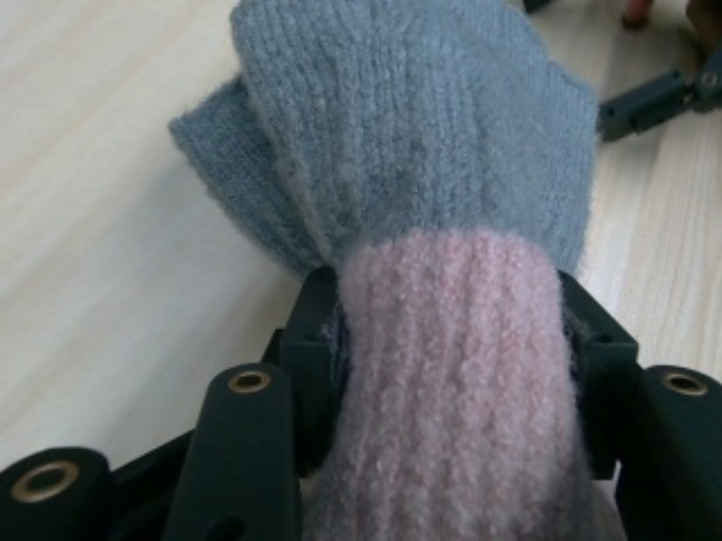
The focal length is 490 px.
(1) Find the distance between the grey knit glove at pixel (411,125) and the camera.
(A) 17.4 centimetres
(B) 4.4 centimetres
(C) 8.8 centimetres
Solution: C
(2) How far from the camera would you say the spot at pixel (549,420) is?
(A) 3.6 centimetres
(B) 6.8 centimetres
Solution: B
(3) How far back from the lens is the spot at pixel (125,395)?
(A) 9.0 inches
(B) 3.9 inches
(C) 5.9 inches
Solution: C
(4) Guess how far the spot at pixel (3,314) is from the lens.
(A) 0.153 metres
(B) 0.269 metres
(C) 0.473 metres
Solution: A
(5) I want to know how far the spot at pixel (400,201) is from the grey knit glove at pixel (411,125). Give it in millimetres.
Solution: 15 millimetres
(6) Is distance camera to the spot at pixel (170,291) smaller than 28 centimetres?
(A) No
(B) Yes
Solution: B
